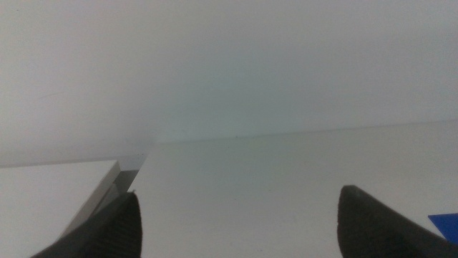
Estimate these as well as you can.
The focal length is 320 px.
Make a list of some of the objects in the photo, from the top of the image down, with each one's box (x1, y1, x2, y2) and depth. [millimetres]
- white table: [131, 123, 458, 258]; 462 mm
- white table: [0, 161, 120, 258]; 503 mm

